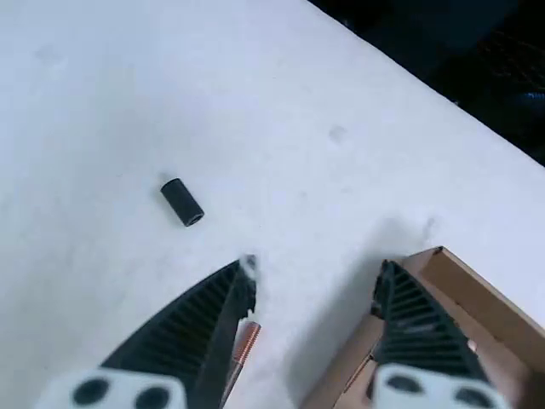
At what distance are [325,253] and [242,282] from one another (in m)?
0.172

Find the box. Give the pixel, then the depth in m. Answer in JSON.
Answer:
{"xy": [463, 311], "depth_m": 0.281}

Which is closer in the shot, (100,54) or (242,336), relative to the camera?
(242,336)

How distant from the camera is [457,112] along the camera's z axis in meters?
0.324

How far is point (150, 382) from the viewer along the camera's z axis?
0.246ft

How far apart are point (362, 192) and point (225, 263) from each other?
0.387 ft

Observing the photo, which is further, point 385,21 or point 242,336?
point 385,21

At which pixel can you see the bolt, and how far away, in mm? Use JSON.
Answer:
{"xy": [245, 342], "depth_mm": 260}

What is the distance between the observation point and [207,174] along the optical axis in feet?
0.952

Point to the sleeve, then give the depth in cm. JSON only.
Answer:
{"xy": [180, 202], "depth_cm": 27.1}

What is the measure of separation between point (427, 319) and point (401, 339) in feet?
0.039

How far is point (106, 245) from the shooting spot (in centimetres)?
27.1

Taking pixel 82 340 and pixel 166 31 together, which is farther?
pixel 166 31

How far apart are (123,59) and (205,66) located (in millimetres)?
65

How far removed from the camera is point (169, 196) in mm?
272

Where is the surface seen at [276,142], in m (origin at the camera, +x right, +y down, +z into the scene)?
(-0.003, -0.049, 0.301)

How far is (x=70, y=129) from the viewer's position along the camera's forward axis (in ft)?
0.949

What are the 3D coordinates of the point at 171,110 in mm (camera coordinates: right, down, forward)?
(-85, -74, 300)

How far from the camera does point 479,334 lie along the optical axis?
280 millimetres

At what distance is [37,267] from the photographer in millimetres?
263
